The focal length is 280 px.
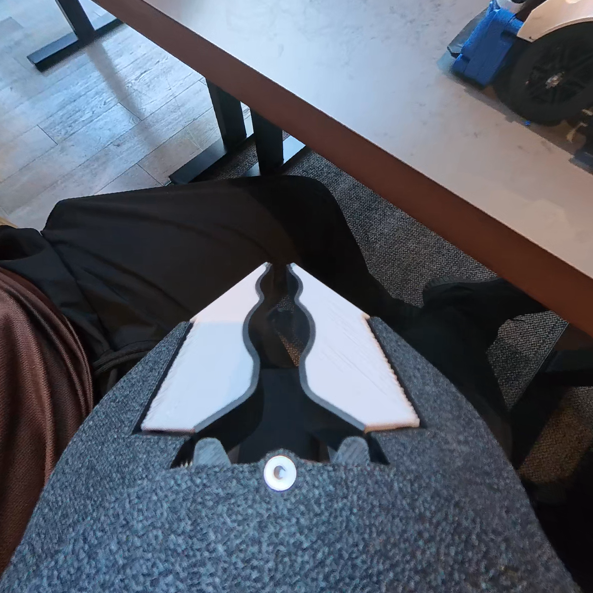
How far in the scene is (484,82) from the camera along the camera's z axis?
17.1cm

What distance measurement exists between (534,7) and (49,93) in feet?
5.62

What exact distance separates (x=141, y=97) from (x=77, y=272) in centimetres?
129.4

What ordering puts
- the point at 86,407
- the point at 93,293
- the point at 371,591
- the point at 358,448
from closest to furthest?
the point at 371,591 < the point at 358,448 < the point at 86,407 < the point at 93,293

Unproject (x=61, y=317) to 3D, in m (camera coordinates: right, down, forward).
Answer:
(-0.189, 0.017, 0.212)

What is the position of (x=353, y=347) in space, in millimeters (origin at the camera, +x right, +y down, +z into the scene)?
(17, 15, 86)

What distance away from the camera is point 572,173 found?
0.16 meters

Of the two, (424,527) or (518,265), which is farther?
(518,265)

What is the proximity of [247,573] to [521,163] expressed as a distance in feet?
0.68

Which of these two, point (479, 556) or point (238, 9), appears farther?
point (238, 9)

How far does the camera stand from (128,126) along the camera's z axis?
3.530ft

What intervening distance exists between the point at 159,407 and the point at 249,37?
247mm

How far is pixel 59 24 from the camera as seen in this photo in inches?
51.42

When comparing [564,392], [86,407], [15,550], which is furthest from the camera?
[564,392]

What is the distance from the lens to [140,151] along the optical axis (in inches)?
40.76

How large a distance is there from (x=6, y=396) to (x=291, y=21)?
30.7 cm

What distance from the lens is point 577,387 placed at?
76.9cm

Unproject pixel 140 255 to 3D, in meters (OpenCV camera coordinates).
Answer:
(-0.146, -0.038, 0.251)

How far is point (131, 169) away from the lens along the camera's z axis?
39.61 inches

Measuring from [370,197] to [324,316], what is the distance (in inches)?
37.92

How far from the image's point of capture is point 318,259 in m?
0.30

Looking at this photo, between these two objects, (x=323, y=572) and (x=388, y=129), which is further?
(x=388, y=129)

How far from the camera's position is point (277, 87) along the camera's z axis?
0.595 ft
